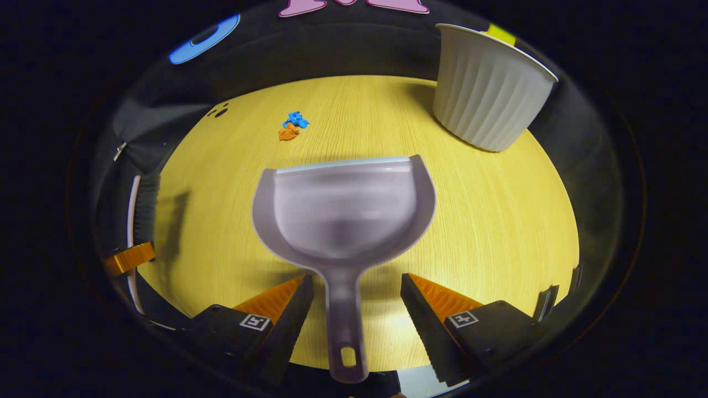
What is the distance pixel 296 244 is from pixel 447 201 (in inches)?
7.50

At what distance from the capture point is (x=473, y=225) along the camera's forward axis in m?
0.184

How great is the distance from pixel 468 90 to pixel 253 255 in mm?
382

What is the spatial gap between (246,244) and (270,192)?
0.085 meters

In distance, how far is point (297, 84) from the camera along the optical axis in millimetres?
407

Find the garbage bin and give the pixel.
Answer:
[487, 88]

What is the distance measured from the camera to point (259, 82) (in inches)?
15.67

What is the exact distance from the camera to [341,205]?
0.196m

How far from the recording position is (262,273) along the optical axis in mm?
174

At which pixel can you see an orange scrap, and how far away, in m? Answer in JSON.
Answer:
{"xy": [287, 132], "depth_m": 0.263}

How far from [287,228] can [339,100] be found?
327 mm

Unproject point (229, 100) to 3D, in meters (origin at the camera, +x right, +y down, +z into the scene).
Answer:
(-0.470, -0.435, 0.421)

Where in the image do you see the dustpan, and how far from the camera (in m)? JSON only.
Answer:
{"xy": [343, 213], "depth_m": 0.193}

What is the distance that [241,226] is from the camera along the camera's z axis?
0.203m

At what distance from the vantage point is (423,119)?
11.36 inches

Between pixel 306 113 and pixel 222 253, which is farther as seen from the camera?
pixel 306 113

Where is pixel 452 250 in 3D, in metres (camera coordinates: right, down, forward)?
(0.111, 0.060, 0.174)

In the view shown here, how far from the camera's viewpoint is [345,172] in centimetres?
19.7

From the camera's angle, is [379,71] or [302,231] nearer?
[302,231]

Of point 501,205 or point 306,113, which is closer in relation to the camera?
point 501,205
